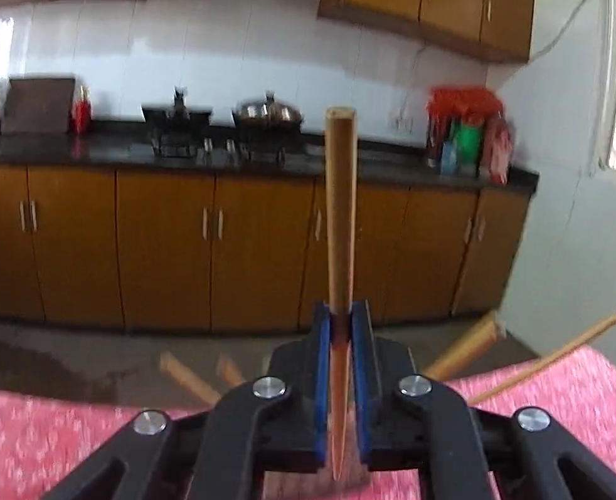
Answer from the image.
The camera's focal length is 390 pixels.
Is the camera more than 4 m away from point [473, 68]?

no

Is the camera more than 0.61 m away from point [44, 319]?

yes

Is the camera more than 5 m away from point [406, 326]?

no

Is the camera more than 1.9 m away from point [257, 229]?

no

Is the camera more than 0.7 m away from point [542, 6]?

yes

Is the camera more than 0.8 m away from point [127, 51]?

yes

